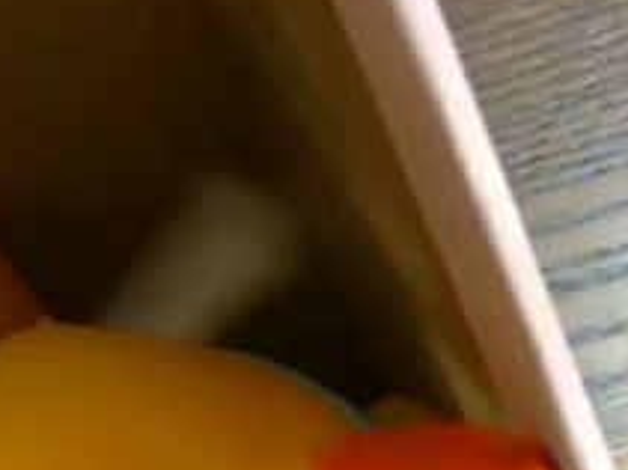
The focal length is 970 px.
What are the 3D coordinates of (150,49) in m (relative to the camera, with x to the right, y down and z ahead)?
(-0.025, -0.028, 0.148)

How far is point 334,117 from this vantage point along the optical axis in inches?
6.06

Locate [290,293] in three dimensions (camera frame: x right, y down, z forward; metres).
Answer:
(-0.004, 0.010, 0.160)

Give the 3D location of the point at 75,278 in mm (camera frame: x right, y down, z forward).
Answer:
(-38, 7, 154)

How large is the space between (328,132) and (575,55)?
0.127ft

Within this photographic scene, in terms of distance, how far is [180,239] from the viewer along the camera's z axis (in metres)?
0.155

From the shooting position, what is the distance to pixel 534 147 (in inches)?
6.42

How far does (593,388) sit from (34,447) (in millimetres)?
114

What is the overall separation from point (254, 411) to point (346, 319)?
2.99 inches

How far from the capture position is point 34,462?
8.5 cm

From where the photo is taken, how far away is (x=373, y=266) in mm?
160

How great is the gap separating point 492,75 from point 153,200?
55 mm

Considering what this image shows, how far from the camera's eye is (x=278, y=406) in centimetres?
8.8

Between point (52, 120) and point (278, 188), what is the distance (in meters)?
0.037

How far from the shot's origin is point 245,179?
15.5 cm

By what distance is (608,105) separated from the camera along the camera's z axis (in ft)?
0.537

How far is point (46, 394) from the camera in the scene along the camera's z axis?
89mm
